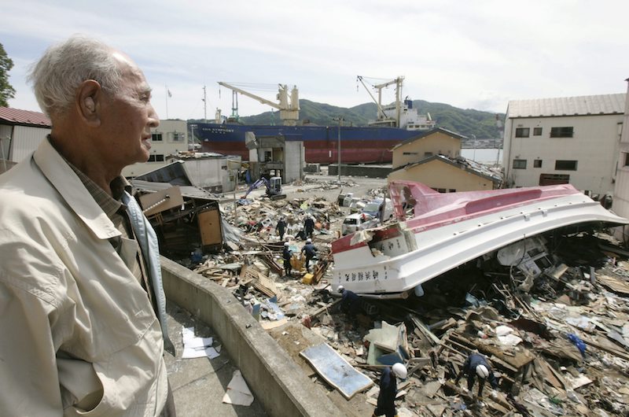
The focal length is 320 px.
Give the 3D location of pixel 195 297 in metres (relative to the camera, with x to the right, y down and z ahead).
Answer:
(-1.64, 1.22, 4.36)

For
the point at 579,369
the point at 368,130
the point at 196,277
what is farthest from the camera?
the point at 368,130

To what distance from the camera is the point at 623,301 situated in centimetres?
803

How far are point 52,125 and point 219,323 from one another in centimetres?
319

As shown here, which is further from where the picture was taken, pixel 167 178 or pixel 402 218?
pixel 167 178

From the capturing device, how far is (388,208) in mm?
16547

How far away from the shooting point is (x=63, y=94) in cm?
108

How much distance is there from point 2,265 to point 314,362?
16.0 feet

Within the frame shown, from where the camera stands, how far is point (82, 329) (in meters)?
0.87

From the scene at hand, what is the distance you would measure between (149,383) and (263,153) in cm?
2936

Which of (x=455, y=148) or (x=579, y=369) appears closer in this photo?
(x=579, y=369)

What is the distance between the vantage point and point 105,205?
131cm

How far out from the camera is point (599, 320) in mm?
7148

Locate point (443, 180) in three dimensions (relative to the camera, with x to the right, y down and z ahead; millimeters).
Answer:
(8055, -1749, 19844)

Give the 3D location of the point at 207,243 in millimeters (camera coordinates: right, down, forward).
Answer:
(-3572, 1164, 10539)

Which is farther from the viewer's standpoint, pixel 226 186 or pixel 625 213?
pixel 226 186

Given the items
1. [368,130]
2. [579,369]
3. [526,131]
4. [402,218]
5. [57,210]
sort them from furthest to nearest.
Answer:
[368,130] > [526,131] > [402,218] > [579,369] > [57,210]

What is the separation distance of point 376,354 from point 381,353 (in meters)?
0.10

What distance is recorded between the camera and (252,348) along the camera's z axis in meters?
3.00

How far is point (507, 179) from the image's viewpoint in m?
24.3

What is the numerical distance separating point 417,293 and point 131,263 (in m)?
6.32

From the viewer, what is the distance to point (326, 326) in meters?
6.95

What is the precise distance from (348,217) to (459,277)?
6501mm
